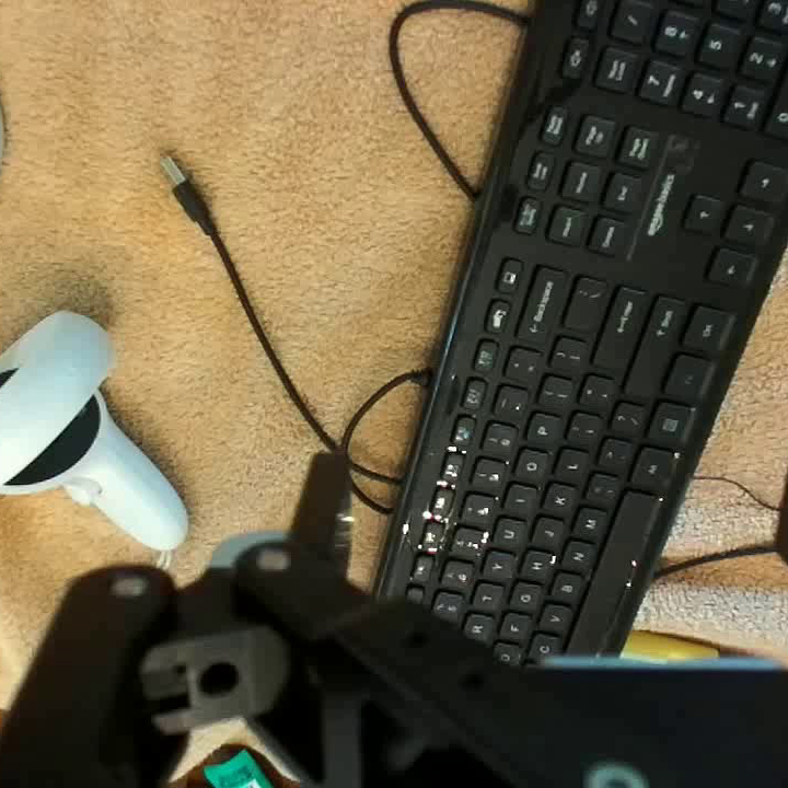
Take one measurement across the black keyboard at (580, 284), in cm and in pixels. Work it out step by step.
True size ≈ 13.5 cm
Opposite edges: (471, 240), (743, 351)
Size in the image = √((743 - 471)² + (351 - 240)²) = 294 px
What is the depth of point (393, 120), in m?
0.349
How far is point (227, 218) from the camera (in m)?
0.369
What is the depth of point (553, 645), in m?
0.420
